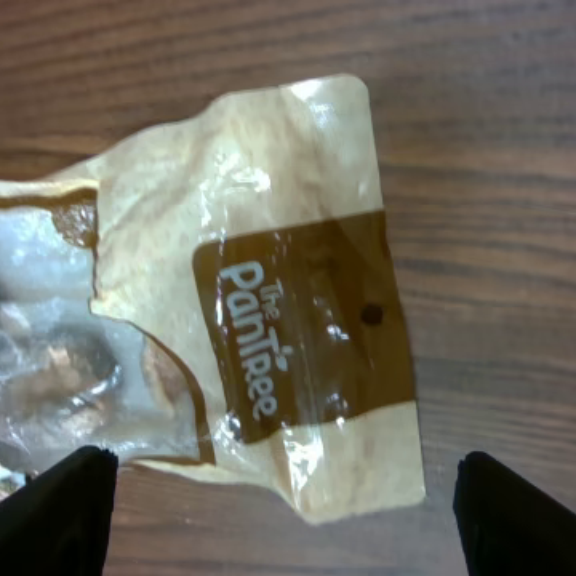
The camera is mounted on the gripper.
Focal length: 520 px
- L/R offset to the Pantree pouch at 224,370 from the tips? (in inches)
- left by 0.8 in
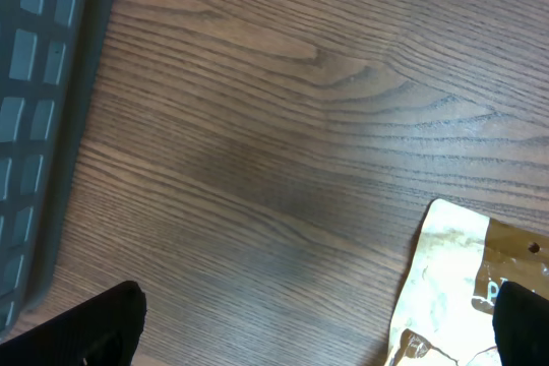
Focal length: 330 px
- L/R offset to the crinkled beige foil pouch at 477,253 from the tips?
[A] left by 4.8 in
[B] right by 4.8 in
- B
